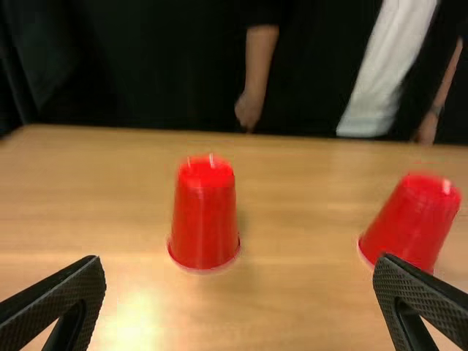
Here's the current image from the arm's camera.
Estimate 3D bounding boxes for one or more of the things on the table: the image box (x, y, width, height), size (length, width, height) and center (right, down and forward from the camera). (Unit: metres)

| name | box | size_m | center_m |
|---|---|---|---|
| red plastic cup | [168, 155, 72, 115] | [0.074, 0.071, 0.112] | [-0.030, 0.050, 0.333] |

